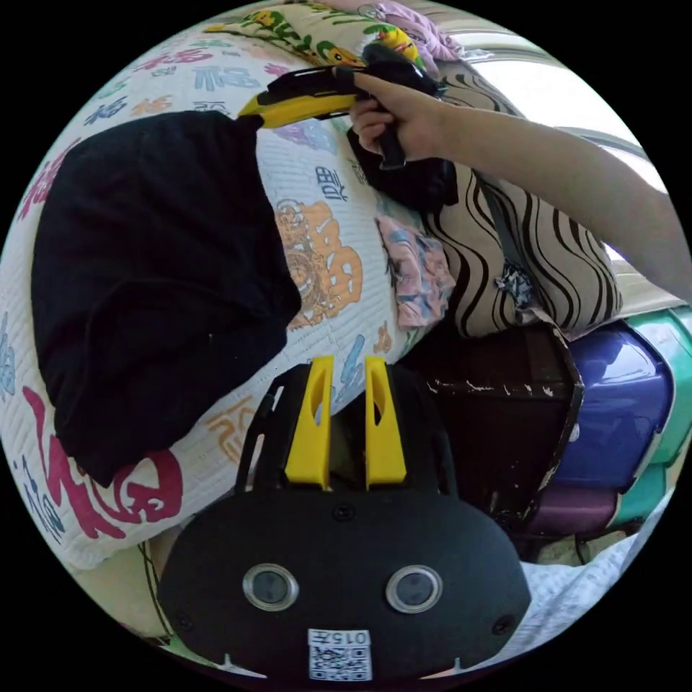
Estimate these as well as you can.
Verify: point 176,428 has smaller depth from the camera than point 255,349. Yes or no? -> Yes.
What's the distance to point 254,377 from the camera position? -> About 21.6 centimeters.
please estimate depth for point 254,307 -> About 21.1 centimeters.
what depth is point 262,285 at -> About 22.1 centimeters.
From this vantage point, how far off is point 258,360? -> About 21.7 centimeters.
